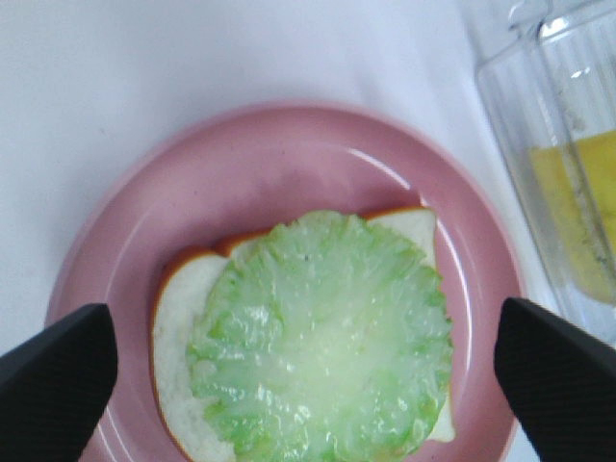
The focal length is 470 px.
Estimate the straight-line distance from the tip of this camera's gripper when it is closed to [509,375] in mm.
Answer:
50

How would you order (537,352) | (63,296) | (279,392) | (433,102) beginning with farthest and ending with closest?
(433,102) → (279,392) → (63,296) → (537,352)

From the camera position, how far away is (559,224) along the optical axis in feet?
0.80

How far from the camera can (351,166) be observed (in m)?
0.23

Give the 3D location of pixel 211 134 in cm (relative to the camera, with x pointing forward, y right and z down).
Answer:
(19.5, -3.9, -3.1)

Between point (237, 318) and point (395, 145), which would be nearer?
point (237, 318)

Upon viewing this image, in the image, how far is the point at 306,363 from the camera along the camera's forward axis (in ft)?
0.66

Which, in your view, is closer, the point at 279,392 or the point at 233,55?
the point at 279,392

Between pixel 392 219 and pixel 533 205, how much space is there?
94 mm

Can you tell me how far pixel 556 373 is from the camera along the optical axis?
9.7 centimetres

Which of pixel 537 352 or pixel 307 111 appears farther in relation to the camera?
pixel 307 111

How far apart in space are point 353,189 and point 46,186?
5.27 inches

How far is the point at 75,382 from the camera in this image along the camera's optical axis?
0.10m

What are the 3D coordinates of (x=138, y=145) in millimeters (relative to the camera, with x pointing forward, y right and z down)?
(209, -73, -28)

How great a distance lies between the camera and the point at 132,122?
20.8cm

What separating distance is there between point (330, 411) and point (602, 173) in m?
0.15

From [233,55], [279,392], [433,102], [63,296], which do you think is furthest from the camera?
[433,102]

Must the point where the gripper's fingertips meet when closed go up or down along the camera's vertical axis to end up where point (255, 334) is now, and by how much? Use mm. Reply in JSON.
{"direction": "down", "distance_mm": 20}

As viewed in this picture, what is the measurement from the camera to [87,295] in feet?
0.62

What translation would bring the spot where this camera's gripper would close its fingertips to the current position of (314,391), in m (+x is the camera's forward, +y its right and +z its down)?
(0.080, 0.003, 0.045)

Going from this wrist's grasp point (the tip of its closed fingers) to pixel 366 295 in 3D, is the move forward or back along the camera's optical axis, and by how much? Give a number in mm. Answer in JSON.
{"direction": "forward", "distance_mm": 85}

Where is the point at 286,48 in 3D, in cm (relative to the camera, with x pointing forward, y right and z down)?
(22.5, -0.9, -7.6)

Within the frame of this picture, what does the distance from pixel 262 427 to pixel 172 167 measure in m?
0.11

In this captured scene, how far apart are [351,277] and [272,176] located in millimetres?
58

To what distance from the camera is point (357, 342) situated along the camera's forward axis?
20.5 cm

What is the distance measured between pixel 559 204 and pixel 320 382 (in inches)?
5.73

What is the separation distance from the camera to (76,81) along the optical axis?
0.20 metres
